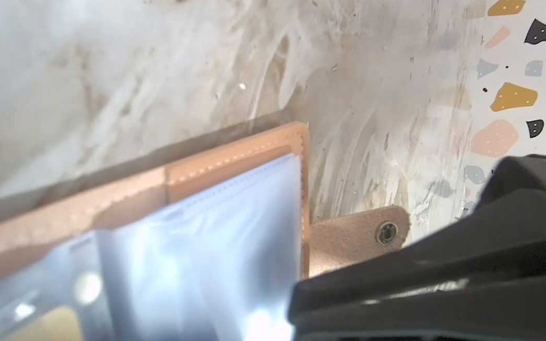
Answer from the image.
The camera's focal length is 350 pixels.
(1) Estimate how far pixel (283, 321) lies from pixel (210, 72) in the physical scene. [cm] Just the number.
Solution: 8.2
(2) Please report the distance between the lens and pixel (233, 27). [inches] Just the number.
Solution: 3.5
